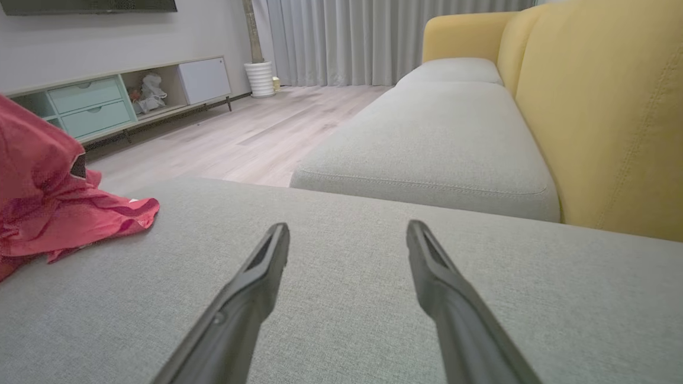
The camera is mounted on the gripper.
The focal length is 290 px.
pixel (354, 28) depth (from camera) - 3.640 m
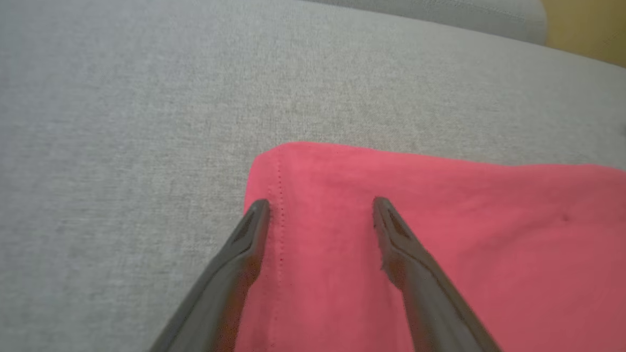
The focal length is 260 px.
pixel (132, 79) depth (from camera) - 0.142 m
